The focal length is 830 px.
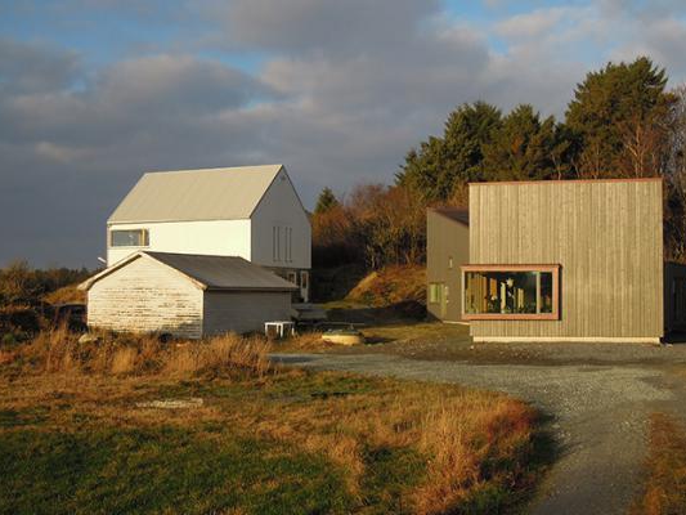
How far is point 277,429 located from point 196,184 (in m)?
37.2

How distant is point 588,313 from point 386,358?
7.46 meters

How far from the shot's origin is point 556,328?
26062 millimetres

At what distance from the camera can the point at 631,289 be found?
2575 centimetres

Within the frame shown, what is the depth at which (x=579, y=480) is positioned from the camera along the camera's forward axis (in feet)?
27.7

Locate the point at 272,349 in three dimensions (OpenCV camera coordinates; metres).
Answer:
(-2.24, 2.92, 26.45)

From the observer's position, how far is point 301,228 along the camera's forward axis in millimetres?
47367

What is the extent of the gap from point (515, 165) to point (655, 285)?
19.7 metres

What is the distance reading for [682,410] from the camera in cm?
1261

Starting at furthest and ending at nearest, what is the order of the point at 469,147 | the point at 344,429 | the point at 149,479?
1. the point at 469,147
2. the point at 344,429
3. the point at 149,479

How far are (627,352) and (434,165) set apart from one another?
28.9 m

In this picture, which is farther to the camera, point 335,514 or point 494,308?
point 494,308

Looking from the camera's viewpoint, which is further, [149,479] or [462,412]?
[462,412]

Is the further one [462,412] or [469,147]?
[469,147]

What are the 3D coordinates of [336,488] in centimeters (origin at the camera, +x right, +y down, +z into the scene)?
(-6, 234, 842)

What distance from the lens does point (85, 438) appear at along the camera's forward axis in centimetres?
1091

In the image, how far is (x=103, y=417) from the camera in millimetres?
12368

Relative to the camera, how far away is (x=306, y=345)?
27.0 m

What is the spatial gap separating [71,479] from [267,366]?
29.9 ft

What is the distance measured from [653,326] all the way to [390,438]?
1751 cm

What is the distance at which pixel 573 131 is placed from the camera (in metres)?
46.1

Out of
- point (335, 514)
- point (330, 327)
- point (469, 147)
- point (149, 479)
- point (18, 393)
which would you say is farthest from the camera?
point (469, 147)

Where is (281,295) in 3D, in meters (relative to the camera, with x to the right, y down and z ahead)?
(-2.48, 1.52, 33.43)
